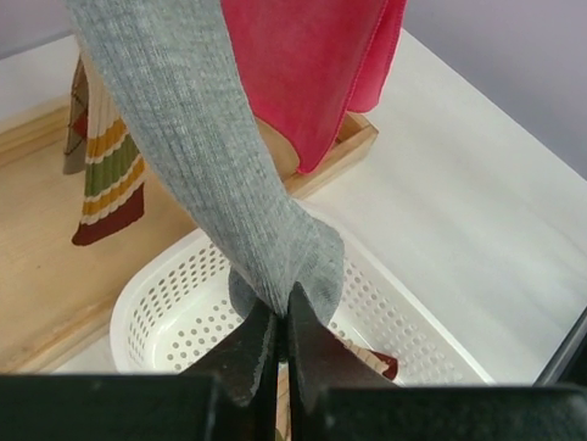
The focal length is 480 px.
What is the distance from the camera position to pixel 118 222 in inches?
15.32

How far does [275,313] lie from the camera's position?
12.1 cm

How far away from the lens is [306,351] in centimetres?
9.4

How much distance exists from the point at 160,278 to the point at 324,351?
33.3 centimetres

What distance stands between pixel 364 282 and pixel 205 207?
0.376 m

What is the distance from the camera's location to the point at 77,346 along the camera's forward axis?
0.415 meters

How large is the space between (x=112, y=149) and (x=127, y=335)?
149mm

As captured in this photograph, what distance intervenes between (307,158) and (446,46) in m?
0.452

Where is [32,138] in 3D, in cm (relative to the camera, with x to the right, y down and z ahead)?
(-27.9, -8.8, 50.4)

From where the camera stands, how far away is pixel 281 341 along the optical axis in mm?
99

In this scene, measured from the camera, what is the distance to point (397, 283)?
44.6 centimetres

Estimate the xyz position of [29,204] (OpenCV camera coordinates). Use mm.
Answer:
(-274, -17, 488)

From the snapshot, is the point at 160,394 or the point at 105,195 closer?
the point at 160,394

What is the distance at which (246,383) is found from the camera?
0.076 meters

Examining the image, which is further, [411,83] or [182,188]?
[411,83]

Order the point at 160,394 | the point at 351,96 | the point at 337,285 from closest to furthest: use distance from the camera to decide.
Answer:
the point at 160,394
the point at 337,285
the point at 351,96

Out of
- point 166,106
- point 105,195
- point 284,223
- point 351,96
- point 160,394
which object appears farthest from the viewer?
point 351,96

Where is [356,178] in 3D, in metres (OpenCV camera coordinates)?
(0.080, -0.053, 0.613)

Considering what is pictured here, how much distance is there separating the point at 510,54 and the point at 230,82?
0.785 metres

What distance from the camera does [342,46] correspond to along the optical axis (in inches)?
17.61

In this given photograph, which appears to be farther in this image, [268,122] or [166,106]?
[268,122]

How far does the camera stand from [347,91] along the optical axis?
1.469ft

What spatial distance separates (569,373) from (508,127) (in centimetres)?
38.0
